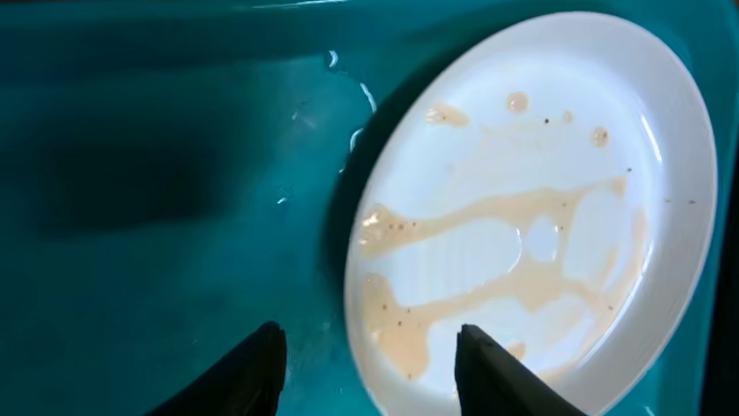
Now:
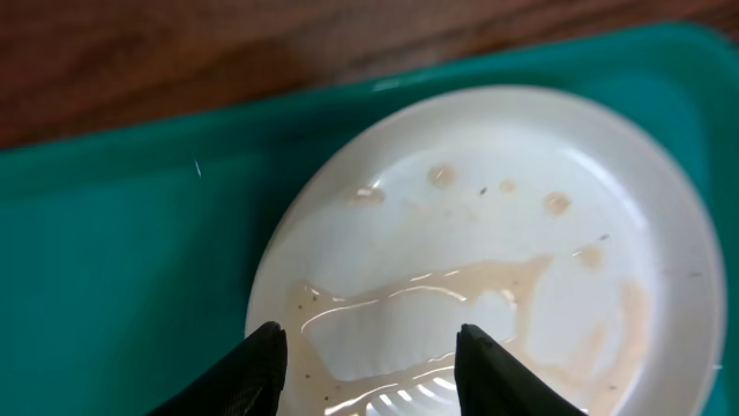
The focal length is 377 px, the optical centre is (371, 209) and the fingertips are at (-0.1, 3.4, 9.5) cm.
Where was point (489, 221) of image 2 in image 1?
[548, 150]
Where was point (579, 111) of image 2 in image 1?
[638, 42]
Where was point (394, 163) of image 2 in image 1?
[478, 86]
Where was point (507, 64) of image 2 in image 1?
out of view
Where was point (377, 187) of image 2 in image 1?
[462, 111]
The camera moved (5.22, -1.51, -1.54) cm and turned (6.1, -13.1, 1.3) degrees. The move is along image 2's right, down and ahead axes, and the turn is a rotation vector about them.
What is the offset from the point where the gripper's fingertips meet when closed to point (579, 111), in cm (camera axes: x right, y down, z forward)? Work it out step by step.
In image 1: (638, 42)
Lens distortion: small
With the camera's turn undone = (638, 42) rotated by (-6.1, 13.1, -1.3) degrees = (772, 50)
Shift in x = 772 - 579 = 193 px
Pixels from centre = 772 - 371 = 401 px
Depth = (focal length * move right - pixels from centre * move ahead) / shift = (377 * 5.22 - 401 * (-1.54)) / 193 = (1967.94 - (-617.54)) / 193 = 2585.48 / 193 = 13.4 cm
Right of the camera = (x - centre x) * depth / focal length = (579 - 371) * 13.4 / 377 = 7.4 cm
Down from the camera = (y - centre y) * depth / focal length = (111 - 209) * 13.4 / 377 = -3.5 cm
From the fingertips = (right, down, depth) - fingertips = (7.4, -3.5, 13.4) - (-0.1, 3.4, 9.5) = (7.5, -6.9, 3.9) cm
Between the fingers? no
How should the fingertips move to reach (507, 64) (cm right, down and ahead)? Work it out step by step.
In image 1: out of view, so can't triangulate
Estimated depth ~ 13.8 cm
Right of the camera = (x - centre x) * depth / focal length = (507 - 371) * 13.8 / 377 = 5.0 cm
Down from the camera = (y - centre y) * depth / focal length = (64 - 209) * 13.8 / 377 = -5.3 cm
From the fingertips = (right, down, depth) - fingertips = (5.0, -5.3, 13.8) - (-0.1, 3.4, 9.5) = (5.1, -8.7, 4.3) cm
Between the fingers? no
